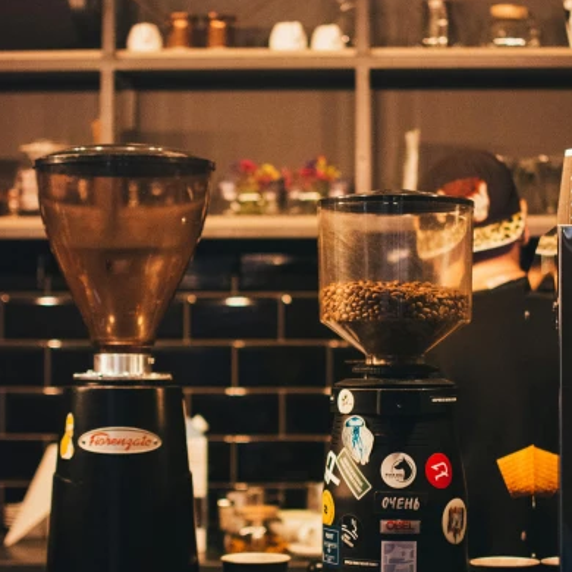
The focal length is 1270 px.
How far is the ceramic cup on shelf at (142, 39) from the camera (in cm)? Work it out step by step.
Edges: (126, 40), (163, 40)
Physical size: about 9.3 cm
Size in the image = 163 - 126 = 37 px
Depth = focal length * physical size / size in the image = 1270 * 9.3 / 37 = 319.2 cm
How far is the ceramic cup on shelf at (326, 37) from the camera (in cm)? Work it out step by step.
Edges: (310, 39), (348, 39)
Physical size: about 9.5 cm
Size in the image = 348 - 310 = 38 px
Depth = focal length * physical size / size in the image = 1270 * 9.5 / 38 = 317.5 cm
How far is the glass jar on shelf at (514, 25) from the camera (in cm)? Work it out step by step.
Edges: (490, 31), (539, 31)
Physical size: about 12.2 cm
Size in the image = 539 - 490 = 49 px
Depth = focal length * physical size / size in the image = 1270 * 12.2 / 49 = 316.2 cm
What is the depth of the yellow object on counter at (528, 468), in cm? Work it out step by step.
Edges: (497, 466), (559, 466)
Physical size: about 8.9 cm
Size in the image = 559 - 497 = 62 px
Depth = focal length * physical size / size in the image = 1270 * 8.9 / 62 = 182.3 cm
